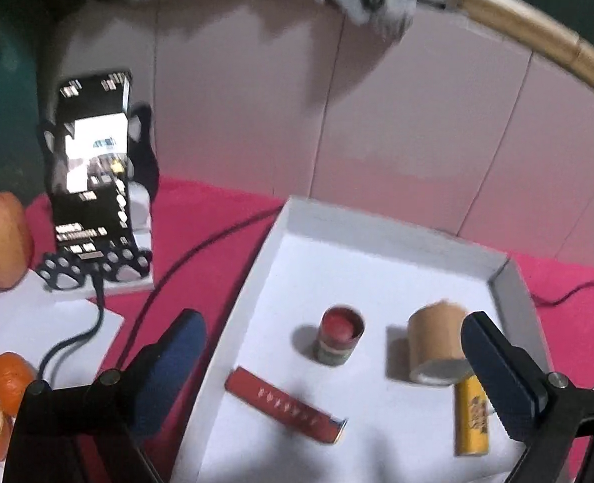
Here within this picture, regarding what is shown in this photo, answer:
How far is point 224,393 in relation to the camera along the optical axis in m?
0.18

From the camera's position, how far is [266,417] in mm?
176

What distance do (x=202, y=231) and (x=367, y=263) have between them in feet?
0.55

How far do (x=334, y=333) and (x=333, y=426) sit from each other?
6.2cm

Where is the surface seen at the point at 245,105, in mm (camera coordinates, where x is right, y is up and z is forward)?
(-55, 138, 292)

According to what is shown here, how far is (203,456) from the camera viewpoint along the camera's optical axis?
0.15 meters

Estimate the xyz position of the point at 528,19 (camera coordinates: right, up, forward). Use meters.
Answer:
(0.245, 0.245, 0.196)

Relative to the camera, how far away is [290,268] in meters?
0.28

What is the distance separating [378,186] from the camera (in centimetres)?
33.0

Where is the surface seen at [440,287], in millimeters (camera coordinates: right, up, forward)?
(145, -48, 286)

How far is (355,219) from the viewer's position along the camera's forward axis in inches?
11.49

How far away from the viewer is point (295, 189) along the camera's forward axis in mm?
347

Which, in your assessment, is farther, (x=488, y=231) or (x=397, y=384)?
(x=488, y=231)

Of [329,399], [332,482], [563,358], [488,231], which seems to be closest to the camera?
[332,482]

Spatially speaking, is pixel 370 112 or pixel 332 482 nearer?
pixel 332 482

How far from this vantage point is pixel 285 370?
20.5cm

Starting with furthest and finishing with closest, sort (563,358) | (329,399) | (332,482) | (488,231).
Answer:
(488,231), (563,358), (329,399), (332,482)

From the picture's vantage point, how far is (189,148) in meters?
0.33

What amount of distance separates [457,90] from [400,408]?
29.0 cm

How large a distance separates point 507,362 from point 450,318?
5.32 inches

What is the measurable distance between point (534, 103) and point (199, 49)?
360mm

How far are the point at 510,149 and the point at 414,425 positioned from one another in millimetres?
298

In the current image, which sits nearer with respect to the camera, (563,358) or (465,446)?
(465,446)
